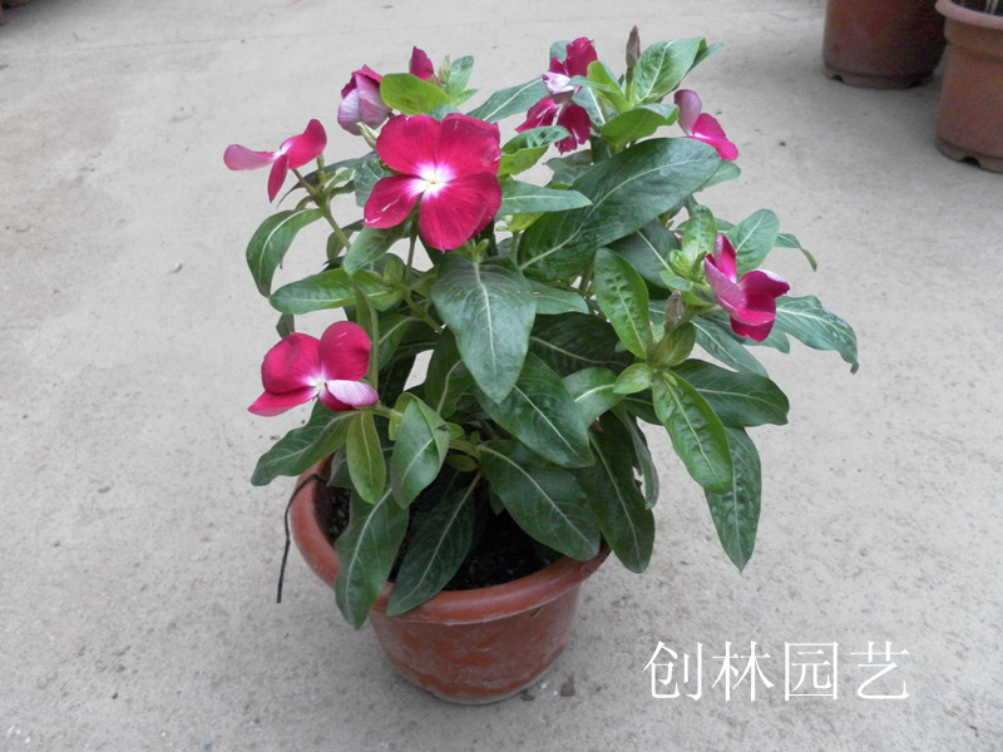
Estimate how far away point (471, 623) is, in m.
0.392
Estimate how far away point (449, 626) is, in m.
0.392
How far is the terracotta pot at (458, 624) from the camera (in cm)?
45.2
